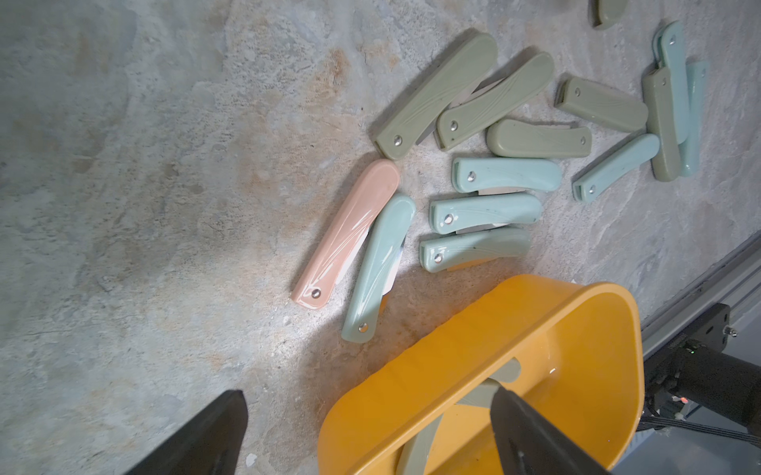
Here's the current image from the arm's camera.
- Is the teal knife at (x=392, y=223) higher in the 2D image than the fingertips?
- Yep.
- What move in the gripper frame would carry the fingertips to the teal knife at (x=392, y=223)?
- Right by 1.3 cm, up by 2.6 cm and forward by 9.3 cm.
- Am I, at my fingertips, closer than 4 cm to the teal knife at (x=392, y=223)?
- Nope.
